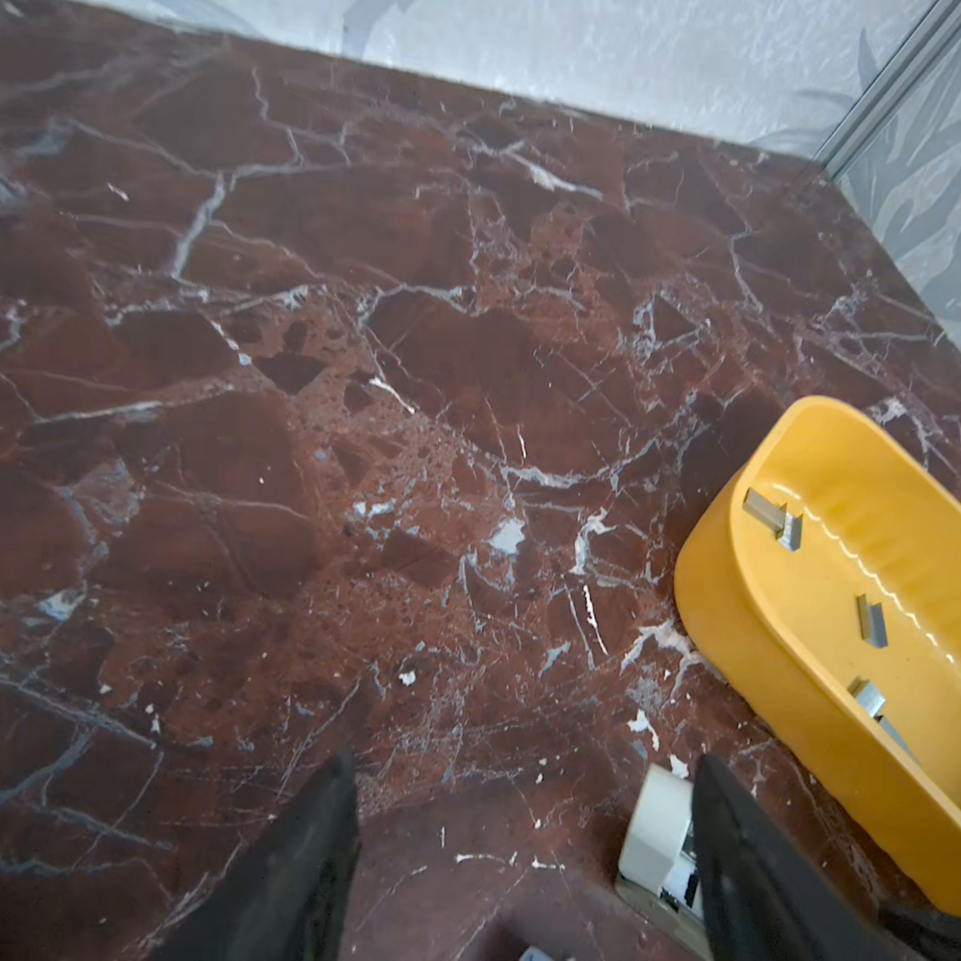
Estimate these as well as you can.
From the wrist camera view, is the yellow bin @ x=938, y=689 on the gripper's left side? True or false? false
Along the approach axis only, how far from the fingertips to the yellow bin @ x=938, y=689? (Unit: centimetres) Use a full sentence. Along the gripper's pointing direction, the yellow bin @ x=938, y=689 lies ahead of the fingertips by 16.7 cm.
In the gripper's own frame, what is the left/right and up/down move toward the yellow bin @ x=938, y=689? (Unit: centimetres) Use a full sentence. The in-plane displacement from the gripper axis to the yellow bin @ x=938, y=689 amounts to 24.8 cm right and 15.8 cm down.
